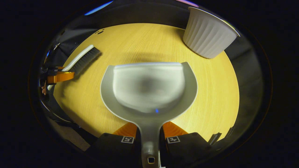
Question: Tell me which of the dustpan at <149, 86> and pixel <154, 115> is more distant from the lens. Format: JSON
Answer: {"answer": "dustpan at <149, 86>"}

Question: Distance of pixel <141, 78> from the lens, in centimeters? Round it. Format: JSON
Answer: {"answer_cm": 18}

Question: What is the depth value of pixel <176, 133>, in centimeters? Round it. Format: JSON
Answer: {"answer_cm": 8}

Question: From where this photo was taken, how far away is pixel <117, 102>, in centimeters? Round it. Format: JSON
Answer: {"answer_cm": 15}

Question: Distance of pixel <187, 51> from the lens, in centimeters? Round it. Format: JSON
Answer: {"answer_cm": 26}

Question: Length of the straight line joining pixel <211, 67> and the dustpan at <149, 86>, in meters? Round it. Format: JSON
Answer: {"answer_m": 0.31}

